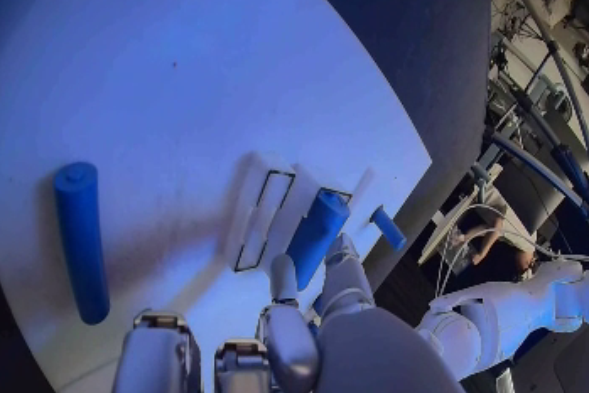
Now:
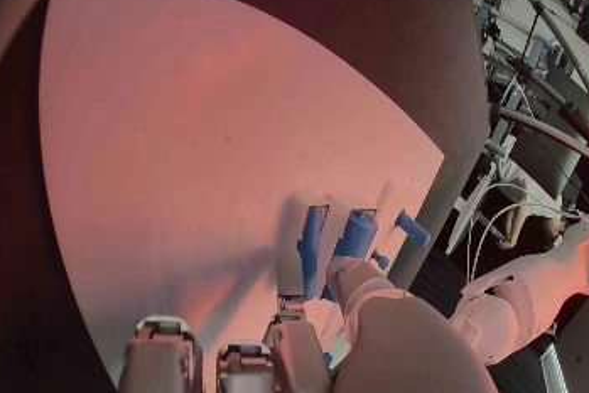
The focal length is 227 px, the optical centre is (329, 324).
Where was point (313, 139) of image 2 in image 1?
[286, 93]
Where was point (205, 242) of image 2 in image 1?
[137, 190]
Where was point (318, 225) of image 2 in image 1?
[278, 195]
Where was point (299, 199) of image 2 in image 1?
[260, 160]
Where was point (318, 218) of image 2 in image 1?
[279, 187]
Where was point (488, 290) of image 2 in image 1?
[456, 308]
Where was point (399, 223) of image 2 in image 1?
[374, 219]
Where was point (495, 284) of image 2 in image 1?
[463, 303]
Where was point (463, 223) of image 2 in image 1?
[438, 237]
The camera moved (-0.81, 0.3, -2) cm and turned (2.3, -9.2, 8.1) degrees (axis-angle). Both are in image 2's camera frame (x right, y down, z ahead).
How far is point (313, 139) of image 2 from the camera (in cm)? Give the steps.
Match in image 1: (286, 93)
Lens distortion: too large to triangulate
Depth ≈ 10.7 cm
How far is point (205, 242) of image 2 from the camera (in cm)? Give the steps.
Match in image 1: (137, 190)
Lens distortion: too large to triangulate
Depth ≈ 9.4 cm
